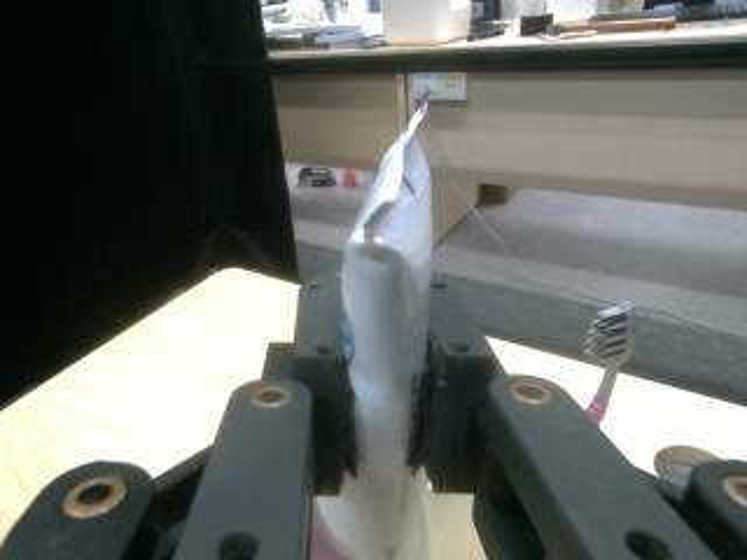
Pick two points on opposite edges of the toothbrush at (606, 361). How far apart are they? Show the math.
Real size: about 1.6 cm
Endpoints: (586, 356), (622, 365)
Size in pixels = sqrt((622 - 586)^2 + (365 - 356)^2) = 37 px
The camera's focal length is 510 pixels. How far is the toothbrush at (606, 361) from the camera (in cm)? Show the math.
Depth = focal length * real size / size in pixels = 510 * 1.6 / 37 = 22.1 cm
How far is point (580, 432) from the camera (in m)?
0.064
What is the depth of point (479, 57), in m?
1.055
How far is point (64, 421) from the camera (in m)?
0.470
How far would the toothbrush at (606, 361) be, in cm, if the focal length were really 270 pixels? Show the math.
Depth = focal length * real size / size in pixels = 270 * 1.6 / 37 = 11.7 cm
